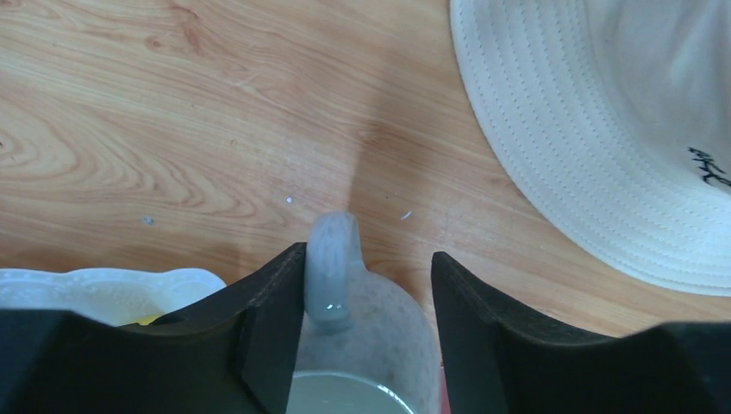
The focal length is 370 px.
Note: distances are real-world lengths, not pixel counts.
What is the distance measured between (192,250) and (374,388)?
14.0cm

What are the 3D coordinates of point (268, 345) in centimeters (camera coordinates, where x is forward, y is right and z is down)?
(9.4, -2.6, 3.4)

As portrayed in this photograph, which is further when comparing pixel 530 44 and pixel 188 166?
pixel 188 166

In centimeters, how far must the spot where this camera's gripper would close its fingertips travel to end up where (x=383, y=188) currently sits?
5.9

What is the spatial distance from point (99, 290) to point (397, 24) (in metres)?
0.213

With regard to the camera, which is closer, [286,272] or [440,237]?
[286,272]

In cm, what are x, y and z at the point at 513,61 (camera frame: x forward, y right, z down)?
(17.1, 6.5, -6.9)

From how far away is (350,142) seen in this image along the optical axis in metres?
0.194

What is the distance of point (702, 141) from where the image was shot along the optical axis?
0.122 metres

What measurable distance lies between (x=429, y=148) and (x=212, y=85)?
0.116 meters

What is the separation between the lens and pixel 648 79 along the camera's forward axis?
12.7 centimetres

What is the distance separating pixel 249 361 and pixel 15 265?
234 mm

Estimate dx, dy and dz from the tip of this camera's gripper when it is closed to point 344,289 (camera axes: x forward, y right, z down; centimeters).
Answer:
(-1.8, -0.9, 0.9)

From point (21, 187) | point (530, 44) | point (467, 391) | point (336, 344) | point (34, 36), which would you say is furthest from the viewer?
point (21, 187)

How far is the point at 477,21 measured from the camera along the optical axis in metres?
0.169

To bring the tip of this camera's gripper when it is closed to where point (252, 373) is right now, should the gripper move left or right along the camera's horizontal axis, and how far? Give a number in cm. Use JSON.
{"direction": "left", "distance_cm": 2.6}

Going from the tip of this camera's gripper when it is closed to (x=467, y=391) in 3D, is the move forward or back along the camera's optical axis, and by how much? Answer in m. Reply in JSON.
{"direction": "back", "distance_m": 0.056}

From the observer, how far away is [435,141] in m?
0.192

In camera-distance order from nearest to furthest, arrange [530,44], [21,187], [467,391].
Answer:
[467,391] → [530,44] → [21,187]

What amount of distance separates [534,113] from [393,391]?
14.1cm

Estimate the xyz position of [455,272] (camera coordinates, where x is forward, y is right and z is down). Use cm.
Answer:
(11.4, 2.6, 1.9)

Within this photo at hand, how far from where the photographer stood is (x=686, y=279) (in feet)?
0.668

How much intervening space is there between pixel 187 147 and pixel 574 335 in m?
0.197

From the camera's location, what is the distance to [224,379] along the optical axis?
67 mm

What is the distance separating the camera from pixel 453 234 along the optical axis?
0.673ft

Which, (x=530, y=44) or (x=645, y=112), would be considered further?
(x=530, y=44)

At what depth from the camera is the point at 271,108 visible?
0.191 metres
